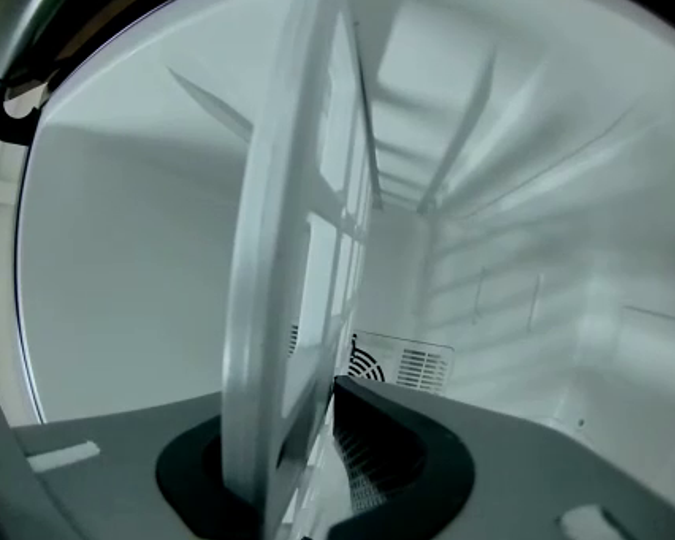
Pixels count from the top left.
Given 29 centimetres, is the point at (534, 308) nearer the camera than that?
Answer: Yes
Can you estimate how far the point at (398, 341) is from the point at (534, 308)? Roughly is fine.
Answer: 14 centimetres
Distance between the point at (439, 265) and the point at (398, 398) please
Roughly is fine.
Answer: 16 centimetres
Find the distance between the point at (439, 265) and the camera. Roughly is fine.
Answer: 22 centimetres
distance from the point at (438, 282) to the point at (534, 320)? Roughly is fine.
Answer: 11 centimetres
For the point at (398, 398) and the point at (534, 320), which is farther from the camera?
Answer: The point at (534, 320)
